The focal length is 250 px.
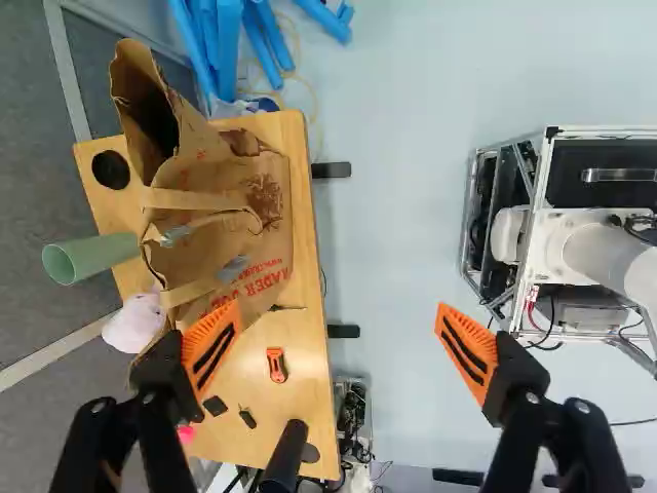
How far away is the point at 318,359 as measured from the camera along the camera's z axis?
0.638 m

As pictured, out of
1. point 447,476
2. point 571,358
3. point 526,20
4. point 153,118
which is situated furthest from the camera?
point 447,476

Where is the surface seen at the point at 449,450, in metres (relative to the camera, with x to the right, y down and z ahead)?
(0.714, 1.238, 1.529)

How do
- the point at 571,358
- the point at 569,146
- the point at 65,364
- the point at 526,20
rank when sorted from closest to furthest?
the point at 569,146 → the point at 65,364 → the point at 526,20 → the point at 571,358

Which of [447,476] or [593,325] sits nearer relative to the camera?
[593,325]

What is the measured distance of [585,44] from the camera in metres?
0.839

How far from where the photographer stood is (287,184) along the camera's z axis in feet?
1.643

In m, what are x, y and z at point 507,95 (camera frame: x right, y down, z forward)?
(0.680, -0.642, 0.951)

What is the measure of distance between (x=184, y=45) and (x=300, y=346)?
1.266 m

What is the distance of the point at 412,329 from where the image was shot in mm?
1321

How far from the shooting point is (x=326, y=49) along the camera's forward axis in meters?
1.016

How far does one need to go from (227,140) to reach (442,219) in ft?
3.253

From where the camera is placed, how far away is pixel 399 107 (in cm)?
103.2

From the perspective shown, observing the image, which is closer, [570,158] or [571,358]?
[570,158]

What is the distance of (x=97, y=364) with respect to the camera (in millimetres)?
723

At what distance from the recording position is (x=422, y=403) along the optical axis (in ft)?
4.769

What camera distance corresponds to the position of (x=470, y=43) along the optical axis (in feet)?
3.029

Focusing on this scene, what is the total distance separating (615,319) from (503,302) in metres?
0.320

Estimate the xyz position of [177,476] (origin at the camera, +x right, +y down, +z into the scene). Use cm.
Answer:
(-5.2, 7.2, 7.8)

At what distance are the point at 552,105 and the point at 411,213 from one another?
0.676m

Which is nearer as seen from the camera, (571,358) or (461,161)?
(461,161)

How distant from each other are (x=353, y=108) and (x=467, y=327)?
114.9 cm

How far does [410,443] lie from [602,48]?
2168 mm
